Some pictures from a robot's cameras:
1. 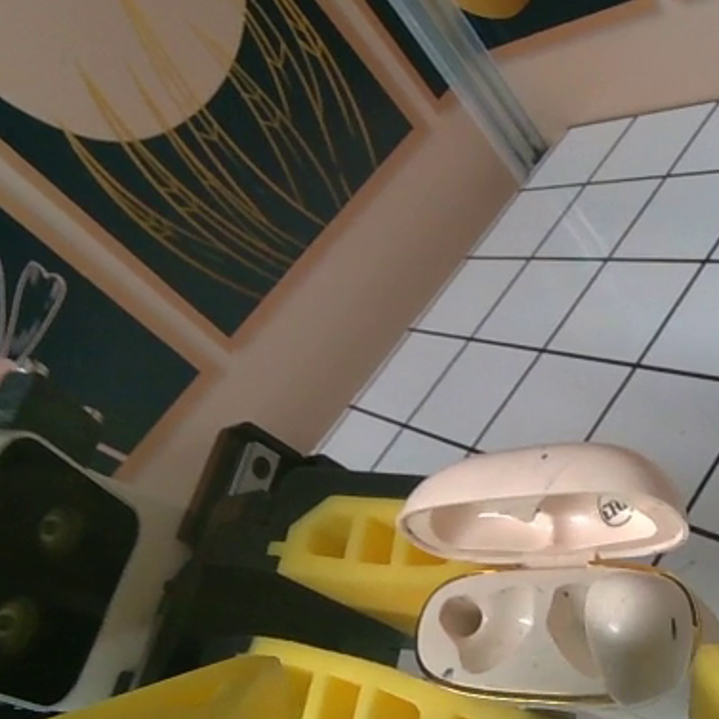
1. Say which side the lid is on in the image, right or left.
right
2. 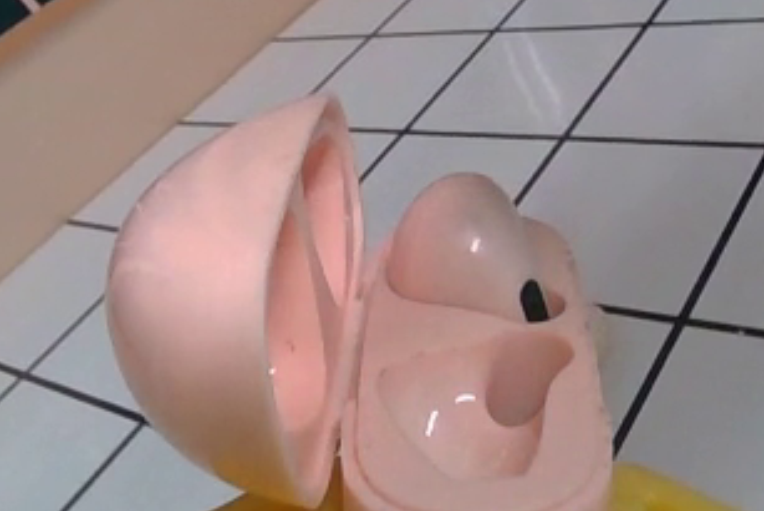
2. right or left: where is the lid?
left
